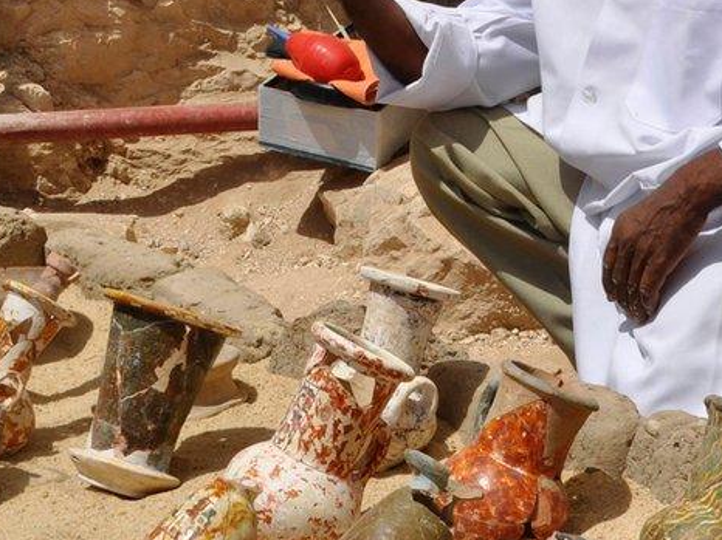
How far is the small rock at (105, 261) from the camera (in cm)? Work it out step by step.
Edge pixels: (49, 235), (174, 274)
Actual size ≈ 37.2 cm
Apparent size = sqrt((174 - 49)^2 + (274 - 235)^2) = 131 px
Focal length ≈ 1800 px
Distance = focal length * actual size / apparent size = 1800 * 37.2 / 131 = 511.1 cm
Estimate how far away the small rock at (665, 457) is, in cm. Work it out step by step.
Edge pixels: (696, 416), (662, 503)
Actual size ≈ 18.5 cm
Apparent size = sqrt((696 - 662)^2 + (503 - 416)^2) = 93 px
Distance = focal length * actual size / apparent size = 1800 * 18.5 / 93 = 358.1 cm
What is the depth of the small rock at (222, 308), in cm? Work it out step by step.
Edge pixels: (165, 276), (274, 351)
Actual size ≈ 34.5 cm
Apparent size = sqrt((274 - 165)^2 + (351 - 276)^2) = 132 px
Distance = focal length * actual size / apparent size = 1800 * 34.5 / 132 = 470.5 cm
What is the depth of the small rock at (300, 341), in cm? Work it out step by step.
Edge pixels: (269, 371), (362, 303)
Actual size ≈ 28.0 cm
Apparent size = sqrt((362 - 269)^2 + (371 - 303)^2) = 115 px
Distance = focal length * actual size / apparent size = 1800 * 28.0 / 115 = 438.3 cm
